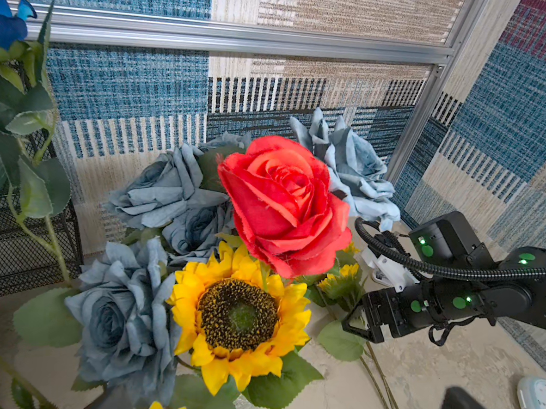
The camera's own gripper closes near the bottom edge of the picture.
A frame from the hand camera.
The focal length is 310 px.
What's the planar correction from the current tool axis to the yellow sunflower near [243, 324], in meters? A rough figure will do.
Move 0.03 meters left and 0.05 meters down.
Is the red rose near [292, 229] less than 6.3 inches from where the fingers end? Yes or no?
yes
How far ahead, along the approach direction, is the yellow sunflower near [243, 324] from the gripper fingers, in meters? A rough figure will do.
0.09 meters forward.
